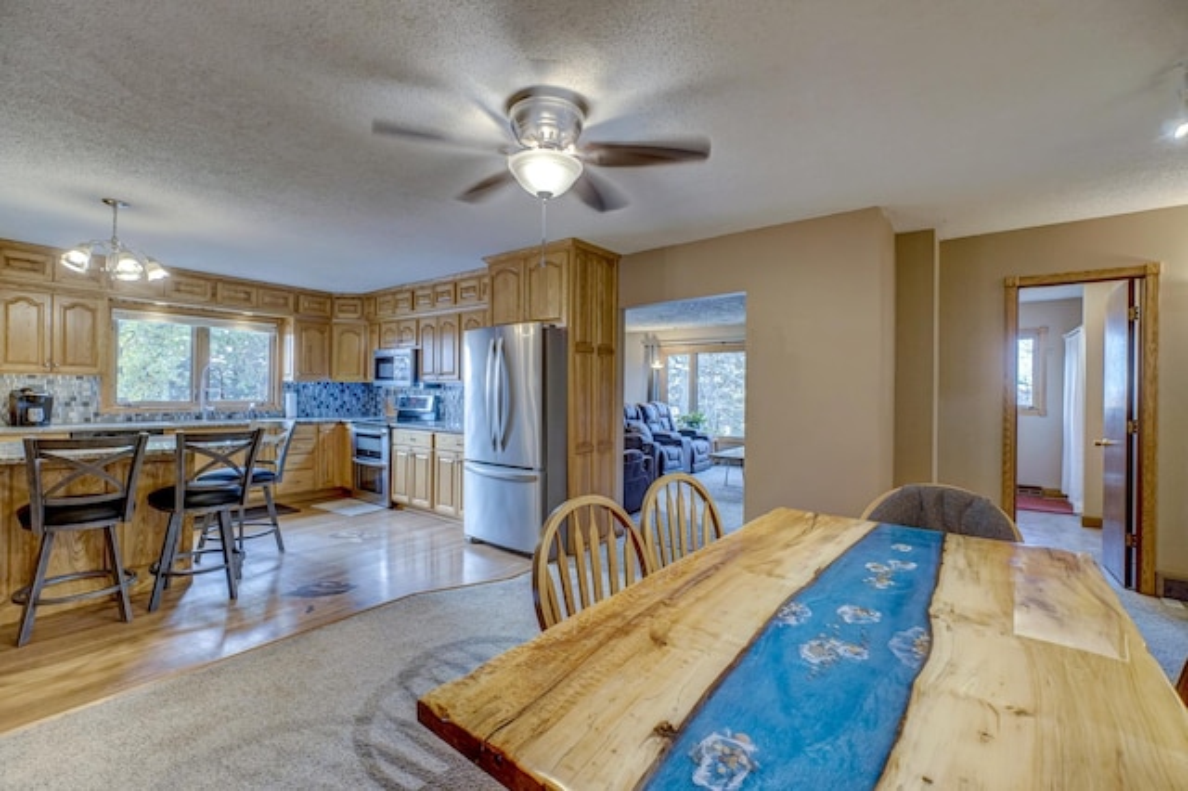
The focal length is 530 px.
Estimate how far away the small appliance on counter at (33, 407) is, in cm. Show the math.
Endpoints: (7, 406), (53, 406)
Real span ≈ 36.5 cm
Span in pixels = 53 − 7 = 46 px
Distance = focal length × real span / span in pixels = 530 × 36.5 / 46 = 420.5 cm
